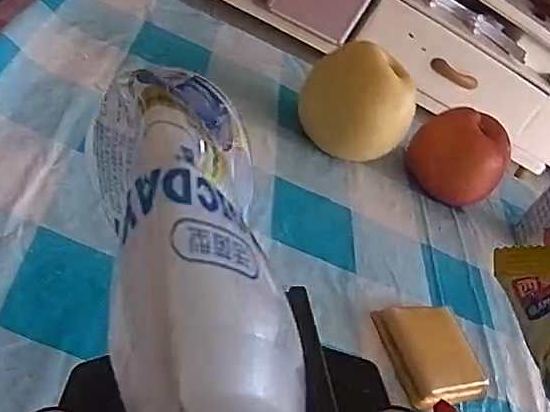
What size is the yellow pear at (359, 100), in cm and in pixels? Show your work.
Physical span ≈ 7.8 cm
Edge pixels: (316, 144), (398, 62)
Span in pixels = √((398 − 316)² + (144 − 62)²) = 116 px
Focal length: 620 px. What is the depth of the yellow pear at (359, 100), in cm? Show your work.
Distance from the camera = focal length × physical span ÷ span in pixels = 620 × 7.8 ÷ 116 = 41.7 cm
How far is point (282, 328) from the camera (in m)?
0.08
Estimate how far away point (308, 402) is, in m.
0.08
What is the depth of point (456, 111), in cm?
43.5
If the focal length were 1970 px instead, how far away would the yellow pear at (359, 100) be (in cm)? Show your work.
Distance from the camera = focal length × physical span ÷ span in pixels = 1970 × 7.8 ÷ 116 = 132.5 cm
